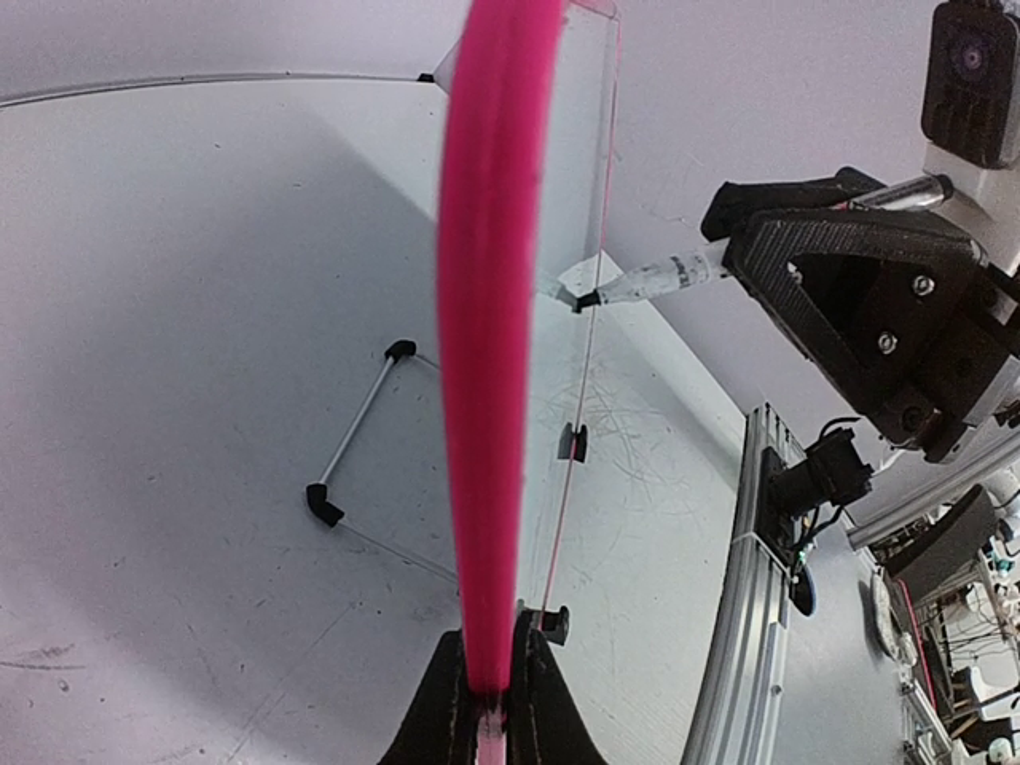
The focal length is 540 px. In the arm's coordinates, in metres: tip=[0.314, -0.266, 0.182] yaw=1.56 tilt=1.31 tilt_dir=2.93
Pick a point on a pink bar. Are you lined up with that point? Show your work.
Pink bar: pixel (501, 94)
Where the gripper would land if lowered straight down: (264, 718)
Gap right in the picture ≈ -0.053 m (as if seen from straight overhead; perspective puts the point's pixel right of the landing spot)
Gap up in the picture ≈ 0.010 m
Picture right, in the arm's axes = (cos(yaw), sin(yaw)) = (cos(1.56), sin(1.56)) = (0.011, 1.000)
Picture up, in the arm's axes = (-sin(yaw), cos(yaw)) = (-1.000, 0.011)
Move = gap right * picture right + gap up * picture up = -0.053 * (0.011, 1.000) + 0.010 * (-1.000, 0.011) = (-0.011, -0.053) m
Target = tip + move = (0.314, -0.266) + (-0.011, -0.053) = (0.303, -0.319) m
Length of the move = sqrt((-0.011)^2 + (-0.053)^2) = 0.054 m
Lined up (within 0.02 m)? 0.054 >= 0.02, so no
